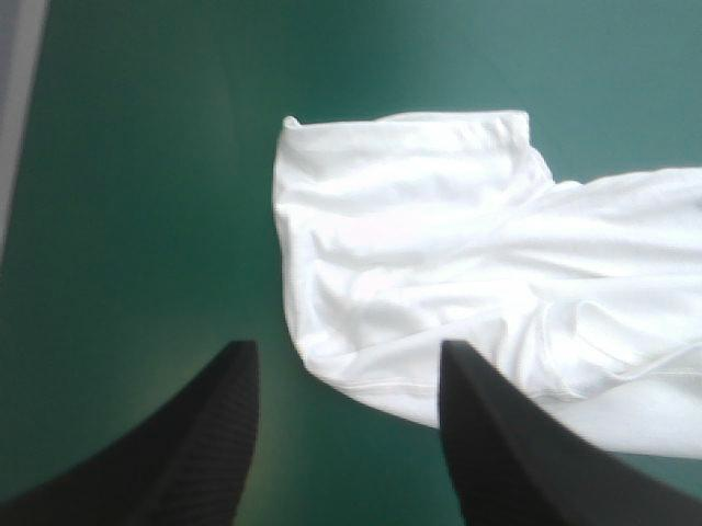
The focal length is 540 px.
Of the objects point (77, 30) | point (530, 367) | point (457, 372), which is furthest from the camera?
point (77, 30)

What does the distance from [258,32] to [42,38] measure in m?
0.19

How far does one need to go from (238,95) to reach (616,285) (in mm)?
304

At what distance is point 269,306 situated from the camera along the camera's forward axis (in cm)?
38.3

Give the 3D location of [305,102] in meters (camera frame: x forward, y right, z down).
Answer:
(0.417, -0.031, -0.103)

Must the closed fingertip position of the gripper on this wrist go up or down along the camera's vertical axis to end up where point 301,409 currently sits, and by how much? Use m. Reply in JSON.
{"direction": "down", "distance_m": 0.084}

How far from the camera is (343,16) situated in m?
0.43

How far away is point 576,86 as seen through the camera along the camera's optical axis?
0.39m

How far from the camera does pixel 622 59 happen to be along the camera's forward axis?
1.267ft

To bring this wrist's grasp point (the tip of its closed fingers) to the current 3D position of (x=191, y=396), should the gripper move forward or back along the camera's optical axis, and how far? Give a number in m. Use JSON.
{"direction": "back", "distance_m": 0.029}

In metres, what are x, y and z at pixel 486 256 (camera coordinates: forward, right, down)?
(0.364, 0.094, 0.014)

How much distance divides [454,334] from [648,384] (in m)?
0.12

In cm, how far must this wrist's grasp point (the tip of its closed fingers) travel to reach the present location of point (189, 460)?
5.2

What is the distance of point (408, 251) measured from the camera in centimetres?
37.0

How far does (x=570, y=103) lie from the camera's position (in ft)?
1.26

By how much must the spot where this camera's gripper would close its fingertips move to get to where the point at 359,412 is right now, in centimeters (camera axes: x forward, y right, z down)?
(23.4, 0.7, 8.4)

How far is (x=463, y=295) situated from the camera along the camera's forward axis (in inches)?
14.02

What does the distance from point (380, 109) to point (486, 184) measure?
98 mm

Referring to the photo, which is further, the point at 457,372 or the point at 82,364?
the point at 82,364

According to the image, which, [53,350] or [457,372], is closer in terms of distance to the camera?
[457,372]

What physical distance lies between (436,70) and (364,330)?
0.20 meters

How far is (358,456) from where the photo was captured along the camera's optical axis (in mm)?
348

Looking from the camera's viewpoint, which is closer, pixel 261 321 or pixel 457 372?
pixel 457 372

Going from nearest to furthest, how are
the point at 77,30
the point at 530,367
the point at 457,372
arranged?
1. the point at 457,372
2. the point at 530,367
3. the point at 77,30

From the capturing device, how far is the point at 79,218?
16.69 inches

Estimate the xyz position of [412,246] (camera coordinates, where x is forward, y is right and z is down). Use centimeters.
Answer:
(37.1, 4.6, 0.7)

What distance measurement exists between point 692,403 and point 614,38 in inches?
9.85
